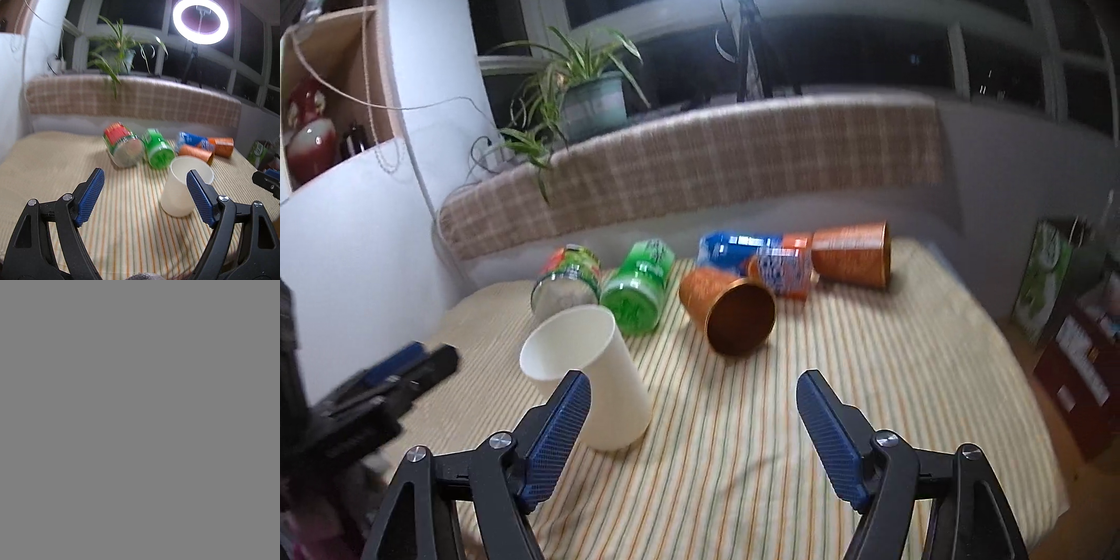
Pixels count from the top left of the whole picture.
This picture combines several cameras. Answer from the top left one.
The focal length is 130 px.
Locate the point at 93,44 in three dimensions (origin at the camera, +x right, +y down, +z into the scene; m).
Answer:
(-0.413, -0.822, 0.886)

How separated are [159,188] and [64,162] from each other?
23.8 cm

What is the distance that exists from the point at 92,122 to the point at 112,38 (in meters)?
0.37

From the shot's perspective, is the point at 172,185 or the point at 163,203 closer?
the point at 172,185

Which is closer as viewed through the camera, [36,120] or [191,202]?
[191,202]

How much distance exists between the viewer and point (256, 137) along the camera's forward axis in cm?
59.5

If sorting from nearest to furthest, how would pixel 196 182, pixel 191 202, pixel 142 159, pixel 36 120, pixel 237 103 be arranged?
1. pixel 196 182
2. pixel 191 202
3. pixel 142 159
4. pixel 36 120
5. pixel 237 103

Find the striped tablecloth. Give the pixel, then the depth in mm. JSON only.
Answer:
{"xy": [122, 215], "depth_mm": 204}

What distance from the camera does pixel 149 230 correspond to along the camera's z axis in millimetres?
183

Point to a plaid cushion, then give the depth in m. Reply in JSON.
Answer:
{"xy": [133, 99], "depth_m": 0.425}

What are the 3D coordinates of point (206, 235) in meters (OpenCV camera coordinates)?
(0.117, 0.172, 0.170)

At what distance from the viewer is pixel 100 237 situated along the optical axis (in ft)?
0.53

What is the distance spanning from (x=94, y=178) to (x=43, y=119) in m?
0.47

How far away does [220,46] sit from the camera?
37.99 inches

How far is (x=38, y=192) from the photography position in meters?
0.20

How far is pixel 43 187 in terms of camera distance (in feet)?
0.70

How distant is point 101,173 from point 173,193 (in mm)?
126

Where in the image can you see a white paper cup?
(184, 187)

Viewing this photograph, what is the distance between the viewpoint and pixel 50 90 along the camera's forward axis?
366 millimetres

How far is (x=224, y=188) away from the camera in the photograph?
27.7cm
